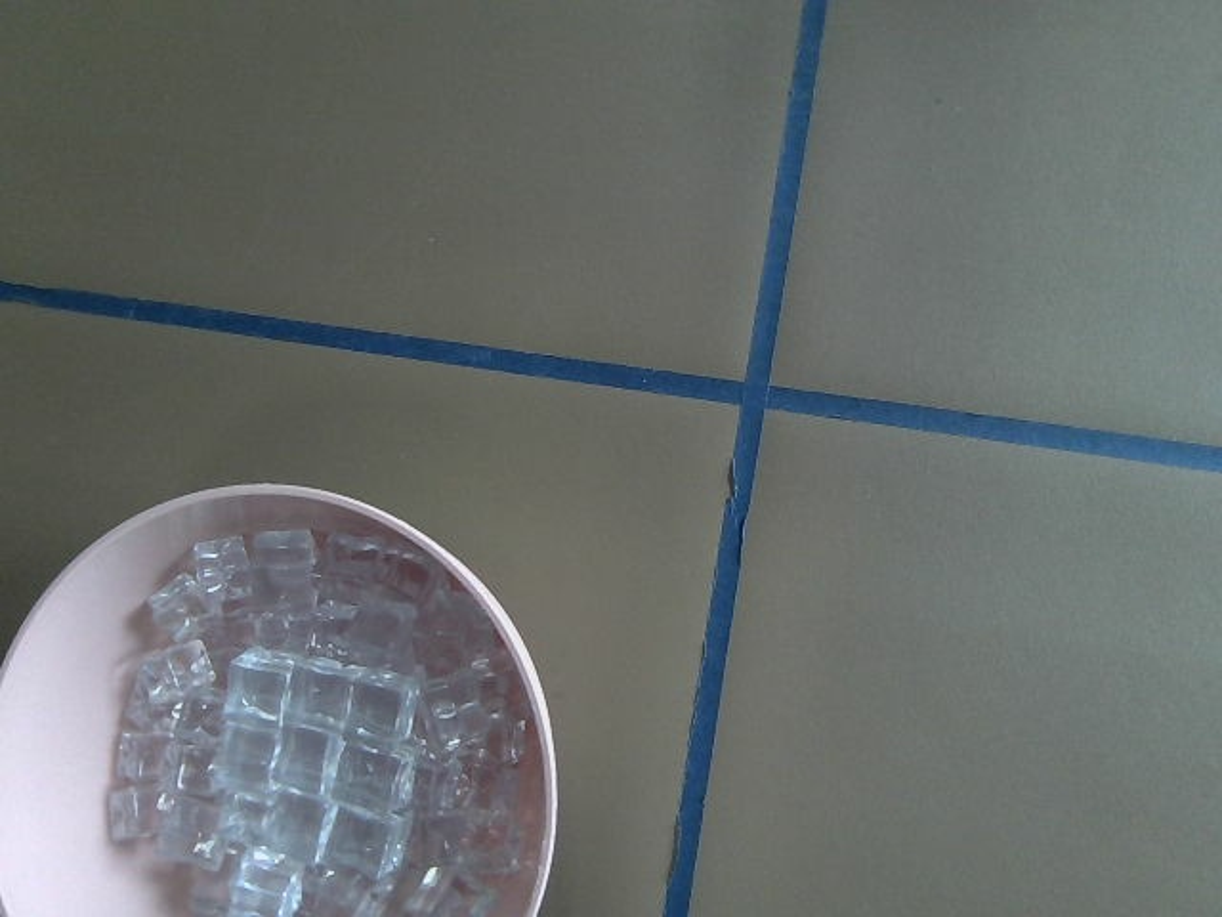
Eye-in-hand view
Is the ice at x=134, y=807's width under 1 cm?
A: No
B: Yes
A
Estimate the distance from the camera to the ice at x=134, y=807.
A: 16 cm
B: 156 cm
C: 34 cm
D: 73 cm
C
